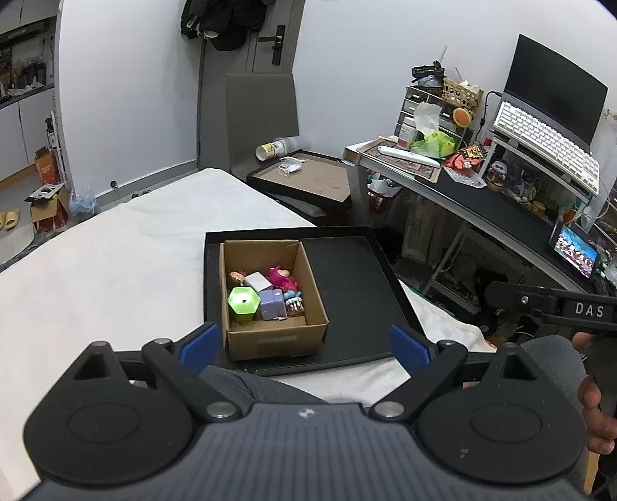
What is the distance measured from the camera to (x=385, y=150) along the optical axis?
679mm

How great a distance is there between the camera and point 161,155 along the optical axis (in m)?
1.689

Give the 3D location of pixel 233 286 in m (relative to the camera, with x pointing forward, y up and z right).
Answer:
(0.557, -0.059, -0.143)

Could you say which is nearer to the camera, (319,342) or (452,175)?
(319,342)

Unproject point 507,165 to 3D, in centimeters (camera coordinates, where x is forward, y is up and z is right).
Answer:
(71.7, 29.1, 64.5)

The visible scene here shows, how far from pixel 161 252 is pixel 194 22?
131.1 cm

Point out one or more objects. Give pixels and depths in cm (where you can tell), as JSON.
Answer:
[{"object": "brown cardboard box", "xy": [270, 339], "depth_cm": 42.3}, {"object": "black tray", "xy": [358, 293], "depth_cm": 63.3}, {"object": "cluttered desk", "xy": [482, 192], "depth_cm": 64.7}, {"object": "grey chair", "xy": [262, 115], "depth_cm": 109.8}, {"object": "green hexagonal block", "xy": [243, 302], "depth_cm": 49.1}, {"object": "keyboard", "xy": [548, 143]}]

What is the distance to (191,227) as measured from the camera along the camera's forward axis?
719 mm

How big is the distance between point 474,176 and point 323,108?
2.526ft

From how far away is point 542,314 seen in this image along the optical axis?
0.433 feet

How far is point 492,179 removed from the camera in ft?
2.253

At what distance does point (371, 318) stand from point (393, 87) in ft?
2.882

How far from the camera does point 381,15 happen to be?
2.585 ft

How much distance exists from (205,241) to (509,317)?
3.350ft

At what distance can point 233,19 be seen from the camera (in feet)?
3.461

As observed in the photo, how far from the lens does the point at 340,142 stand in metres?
1.201

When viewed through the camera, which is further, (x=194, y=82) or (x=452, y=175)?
(x=194, y=82)

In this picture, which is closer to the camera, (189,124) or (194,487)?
(194,487)
